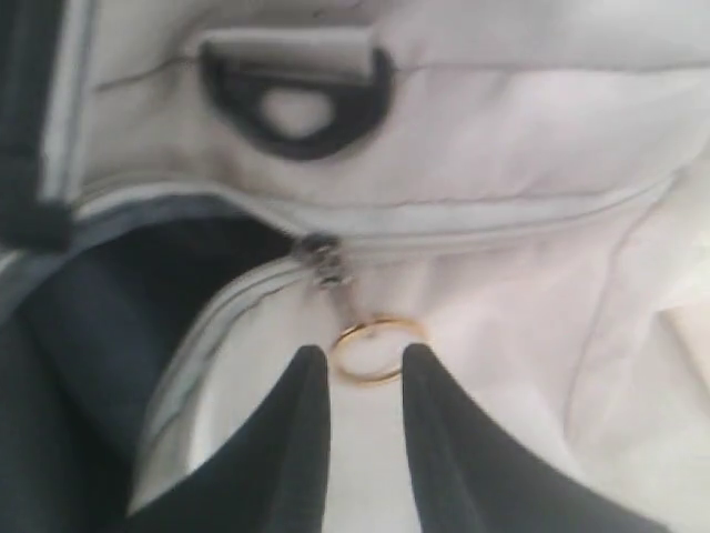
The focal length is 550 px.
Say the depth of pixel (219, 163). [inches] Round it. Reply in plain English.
Along the camera's viewing axis, pixel (219, 163) is 6 inches out.
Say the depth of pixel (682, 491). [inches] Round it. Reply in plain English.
Along the camera's viewing axis, pixel (682, 491) is 9 inches out.
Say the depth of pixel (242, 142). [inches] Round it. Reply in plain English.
Along the camera's viewing axis, pixel (242, 142) is 6 inches out.
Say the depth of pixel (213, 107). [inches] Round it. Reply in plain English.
Along the camera's viewing axis, pixel (213, 107) is 6 inches out.
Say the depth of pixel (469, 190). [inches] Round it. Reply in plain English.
Along the camera's viewing axis, pixel (469, 190) is 6 inches out.
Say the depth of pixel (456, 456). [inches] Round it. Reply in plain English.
Along the camera's viewing axis, pixel (456, 456) is 3 inches out.
